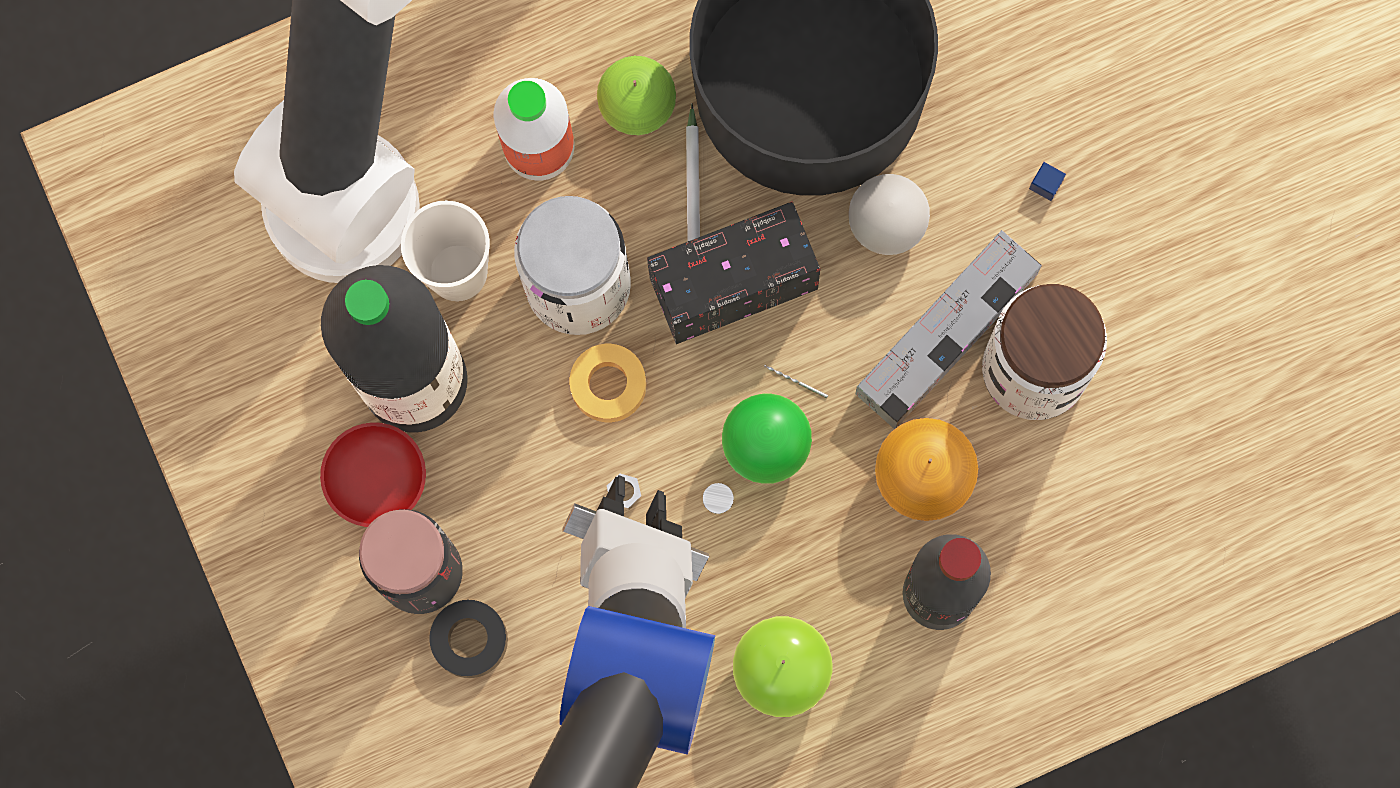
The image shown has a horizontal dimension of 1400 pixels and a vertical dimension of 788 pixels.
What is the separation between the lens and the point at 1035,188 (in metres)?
2.372

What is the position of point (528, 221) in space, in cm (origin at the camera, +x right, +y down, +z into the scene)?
(-13.5, -13.5, 224.1)

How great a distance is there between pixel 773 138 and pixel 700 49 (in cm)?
9.6

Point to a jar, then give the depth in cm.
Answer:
(573, 265), 223.4 cm

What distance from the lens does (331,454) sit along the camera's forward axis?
2337mm

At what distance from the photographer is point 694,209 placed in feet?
7.793

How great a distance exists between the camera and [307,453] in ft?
7.721

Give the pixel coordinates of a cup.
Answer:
(447, 249)

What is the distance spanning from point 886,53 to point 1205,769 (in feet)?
3.568

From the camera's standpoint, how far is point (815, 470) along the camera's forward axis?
2.345 meters

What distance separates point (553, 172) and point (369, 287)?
0.357 meters

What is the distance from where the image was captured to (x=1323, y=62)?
2401 mm

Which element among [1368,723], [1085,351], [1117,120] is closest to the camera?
[1085,351]

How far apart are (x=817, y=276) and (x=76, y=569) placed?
3.987 ft

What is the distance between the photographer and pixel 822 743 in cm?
230.4

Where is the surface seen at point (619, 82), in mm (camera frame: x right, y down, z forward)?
(-66, -256, 2346)

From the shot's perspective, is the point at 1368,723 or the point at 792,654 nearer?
the point at 792,654

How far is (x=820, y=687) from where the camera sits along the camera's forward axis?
7.405 feet

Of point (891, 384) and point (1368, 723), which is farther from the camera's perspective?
point (1368, 723)
